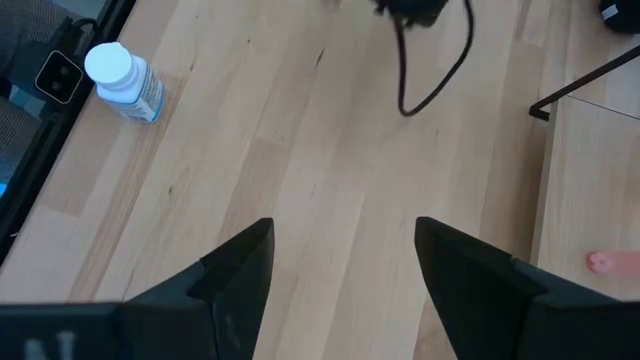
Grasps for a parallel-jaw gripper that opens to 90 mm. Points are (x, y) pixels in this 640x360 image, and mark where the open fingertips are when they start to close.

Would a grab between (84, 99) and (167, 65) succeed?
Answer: Yes

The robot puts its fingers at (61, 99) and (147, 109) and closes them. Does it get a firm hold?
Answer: No

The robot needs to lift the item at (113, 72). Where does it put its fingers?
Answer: [[94, 106], [156, 58]]

